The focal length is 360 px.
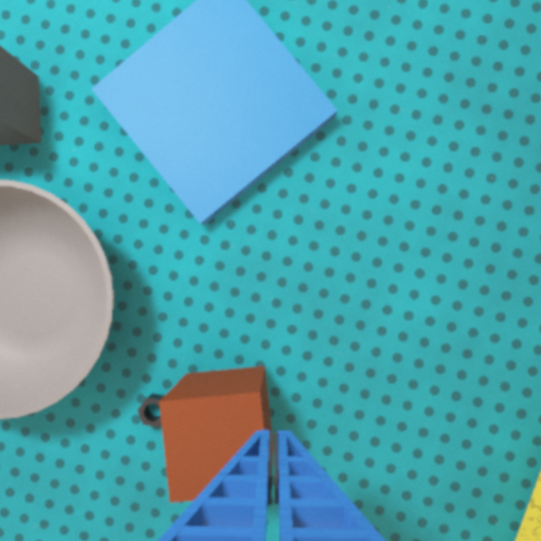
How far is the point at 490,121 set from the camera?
215mm

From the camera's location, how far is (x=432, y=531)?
0.21 m

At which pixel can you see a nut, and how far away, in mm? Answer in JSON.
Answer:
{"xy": [146, 412], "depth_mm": 216}

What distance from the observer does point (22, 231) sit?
0.22m

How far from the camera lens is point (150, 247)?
0.727 ft

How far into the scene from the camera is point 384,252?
0.22m

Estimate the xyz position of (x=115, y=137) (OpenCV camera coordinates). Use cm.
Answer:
(-9.5, -8.1, 22.3)

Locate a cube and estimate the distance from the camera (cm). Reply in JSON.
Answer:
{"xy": [210, 425], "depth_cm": 17.1}

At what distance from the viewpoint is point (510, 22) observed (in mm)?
215

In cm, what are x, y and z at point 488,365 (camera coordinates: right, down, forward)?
(12.9, 5.6, 21.4)

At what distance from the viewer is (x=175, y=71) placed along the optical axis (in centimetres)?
21.2

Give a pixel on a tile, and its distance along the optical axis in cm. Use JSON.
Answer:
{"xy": [215, 100], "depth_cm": 21.1}

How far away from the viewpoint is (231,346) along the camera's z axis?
0.720ft
